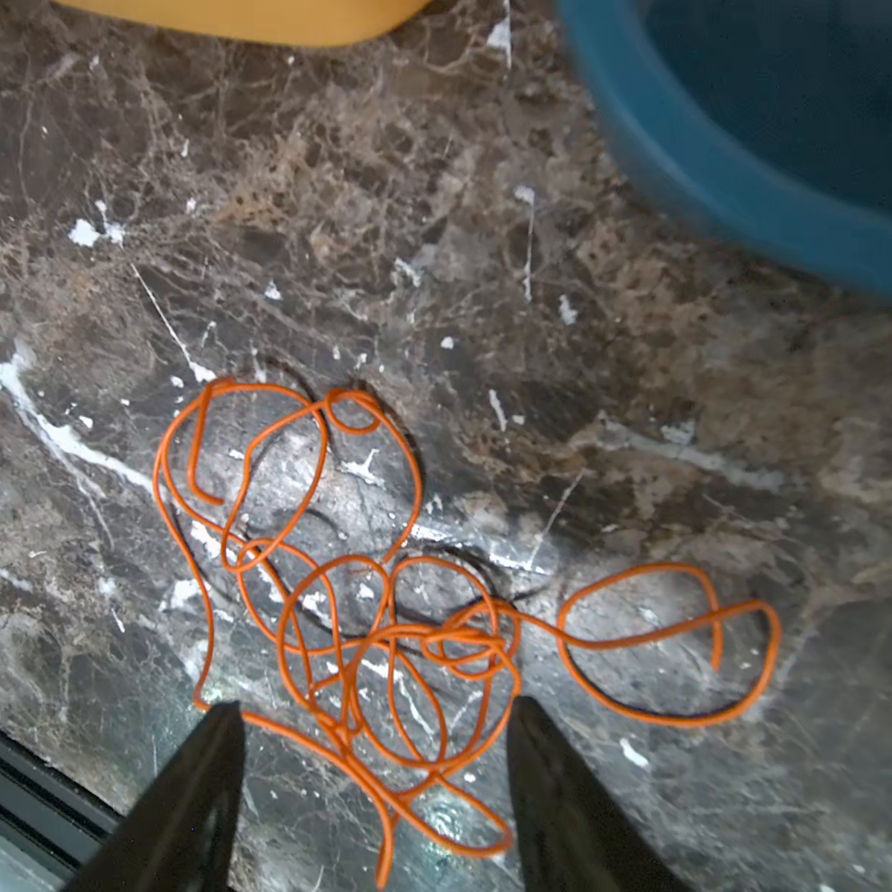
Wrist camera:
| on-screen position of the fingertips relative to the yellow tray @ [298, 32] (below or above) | below |
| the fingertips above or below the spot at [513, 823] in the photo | above |
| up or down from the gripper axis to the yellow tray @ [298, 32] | up |
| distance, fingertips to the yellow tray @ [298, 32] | 13 centimetres |
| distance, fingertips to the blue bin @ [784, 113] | 14 centimetres |
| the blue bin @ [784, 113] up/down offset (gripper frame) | up by 10 centimetres |
